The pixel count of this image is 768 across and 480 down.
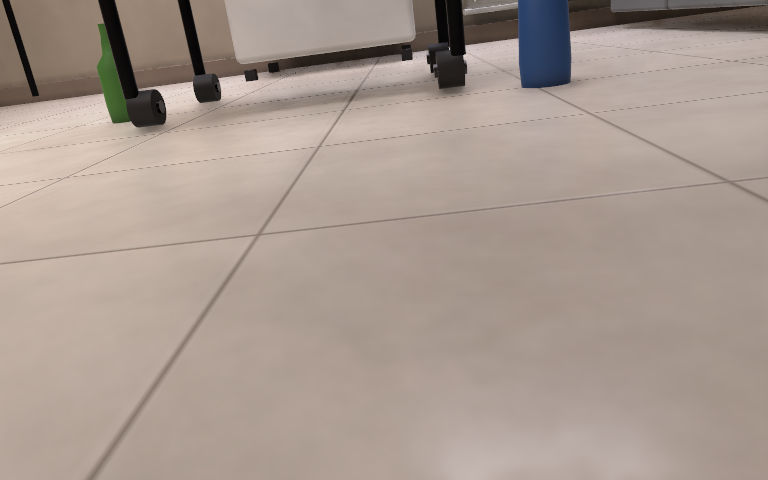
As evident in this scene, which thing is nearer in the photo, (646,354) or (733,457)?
(733,457)

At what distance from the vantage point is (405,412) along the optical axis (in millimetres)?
275

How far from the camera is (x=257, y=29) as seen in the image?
107.46 inches

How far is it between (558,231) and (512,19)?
3.309 meters

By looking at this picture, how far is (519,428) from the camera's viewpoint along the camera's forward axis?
0.834 feet

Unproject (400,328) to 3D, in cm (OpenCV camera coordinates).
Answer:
(1.0, 5.2, 35.1)

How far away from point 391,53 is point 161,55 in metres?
1.379

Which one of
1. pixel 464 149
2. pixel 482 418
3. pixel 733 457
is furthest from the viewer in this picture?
pixel 464 149

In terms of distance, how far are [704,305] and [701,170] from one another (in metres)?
0.286

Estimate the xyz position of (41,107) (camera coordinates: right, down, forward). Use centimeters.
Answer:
(-171.3, -66.3, 301.4)

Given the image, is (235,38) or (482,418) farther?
(235,38)

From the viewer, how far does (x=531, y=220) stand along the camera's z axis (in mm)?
498

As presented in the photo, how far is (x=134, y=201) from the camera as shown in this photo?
2.474 feet

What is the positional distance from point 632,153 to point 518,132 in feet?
0.711

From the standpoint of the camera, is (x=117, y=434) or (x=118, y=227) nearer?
(x=117, y=434)

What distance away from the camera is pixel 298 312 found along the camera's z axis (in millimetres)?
389

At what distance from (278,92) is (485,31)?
178.1cm

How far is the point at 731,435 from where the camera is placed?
0.769ft

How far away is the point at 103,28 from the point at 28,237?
123.9cm

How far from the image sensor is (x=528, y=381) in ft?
0.936

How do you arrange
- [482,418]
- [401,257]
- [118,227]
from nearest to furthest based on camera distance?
[482,418]
[401,257]
[118,227]

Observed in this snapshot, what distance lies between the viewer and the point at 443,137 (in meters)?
0.890

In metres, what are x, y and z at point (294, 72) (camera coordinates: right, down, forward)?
(-0.453, -0.848, 3.051)
